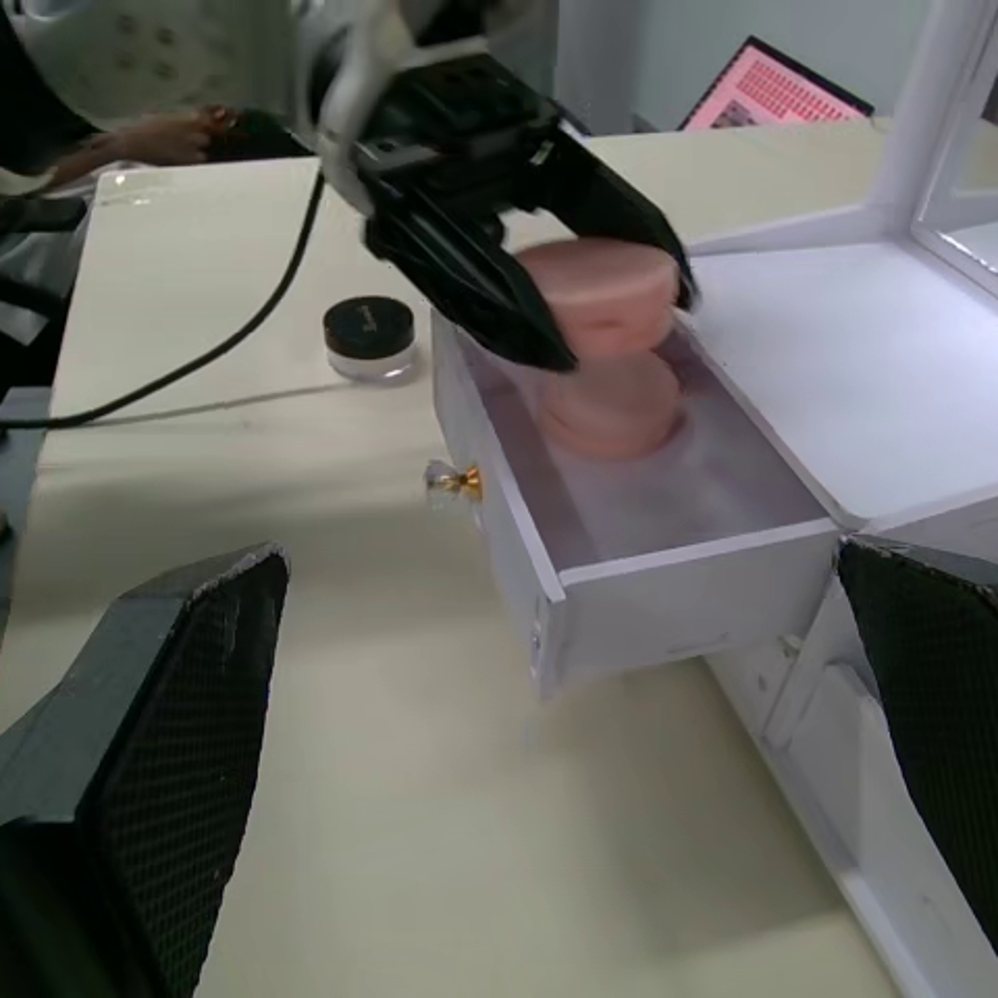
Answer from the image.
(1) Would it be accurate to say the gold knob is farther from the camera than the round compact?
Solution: no
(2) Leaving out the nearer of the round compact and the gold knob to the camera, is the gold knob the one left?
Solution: no
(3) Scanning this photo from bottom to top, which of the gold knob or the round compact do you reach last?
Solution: the round compact
